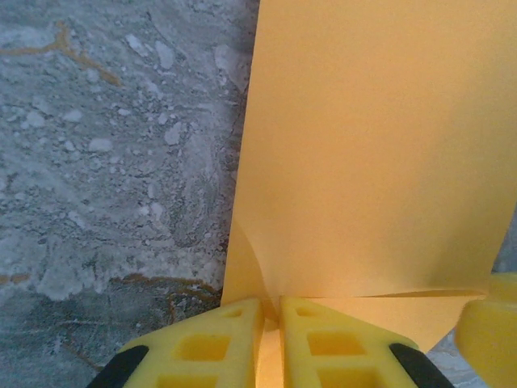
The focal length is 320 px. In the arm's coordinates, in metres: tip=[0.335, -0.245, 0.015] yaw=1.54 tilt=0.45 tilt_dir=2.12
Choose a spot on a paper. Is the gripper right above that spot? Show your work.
Paper: at (371, 162)
Going straight down, the gripper lands at: (266, 313)
Gap right in the picture ≈ 0.030 m
Gap up in the picture ≈ 0.043 m
Picture right, in the arm's axes = (cos(yaw), sin(yaw)) = (cos(1.54), sin(1.54)) = (0.031, 1.000)
Picture up, in the arm's axes = (-sin(yaw), cos(yaw)) = (-1.000, 0.031)
Move = gap right · picture right + gap up · picture up = 0.030 · (0.031, 1.000) + 0.043 · (-1.000, 0.031) = (-0.042, 0.031) m
Target = tip + move = (0.335, -0.245) + (-0.042, 0.031) = (0.293, -0.214) m
Length of the move = √((-0.042)² + 0.031²) = 0.052 m
Lined up (within 0.02 m)? 0.052 ≥ 0.02, so no
